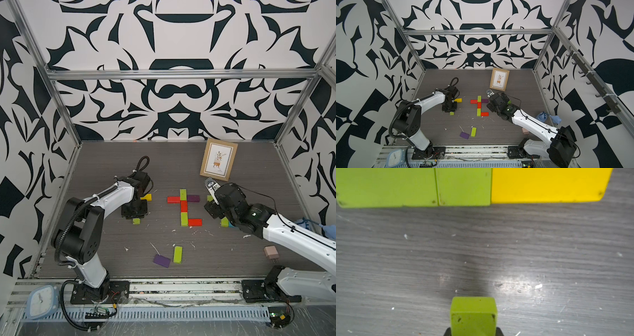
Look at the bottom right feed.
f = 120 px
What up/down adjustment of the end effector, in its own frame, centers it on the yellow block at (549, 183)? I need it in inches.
3.8 inches up
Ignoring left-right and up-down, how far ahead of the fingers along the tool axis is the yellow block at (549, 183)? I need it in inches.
~0.5 inches
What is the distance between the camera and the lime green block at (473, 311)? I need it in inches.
~2.8 inches
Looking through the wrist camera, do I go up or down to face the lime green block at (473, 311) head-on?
Up
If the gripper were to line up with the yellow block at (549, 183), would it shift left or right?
Right
